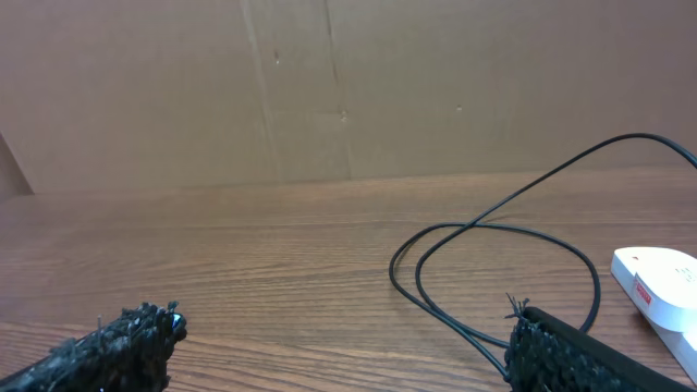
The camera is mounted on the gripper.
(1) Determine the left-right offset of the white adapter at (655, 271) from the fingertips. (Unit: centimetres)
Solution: Right by 24 centimetres.
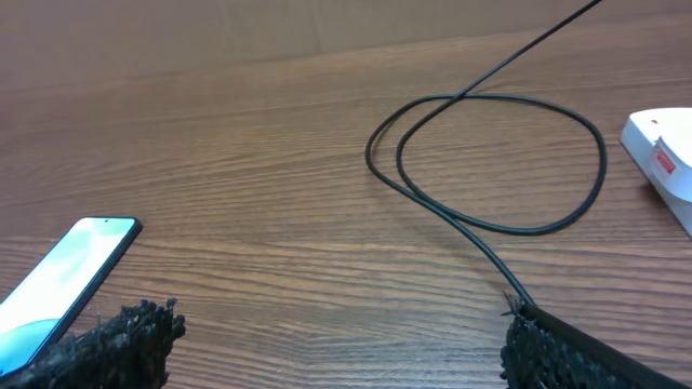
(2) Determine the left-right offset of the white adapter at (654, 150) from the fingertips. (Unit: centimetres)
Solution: Right by 21 centimetres.
